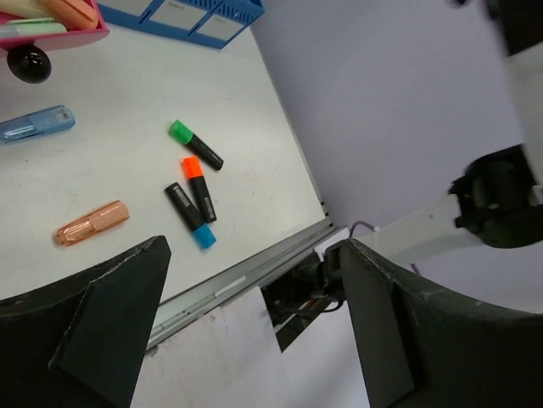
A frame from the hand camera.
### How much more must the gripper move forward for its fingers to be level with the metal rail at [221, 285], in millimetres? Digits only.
147

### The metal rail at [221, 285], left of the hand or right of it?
left

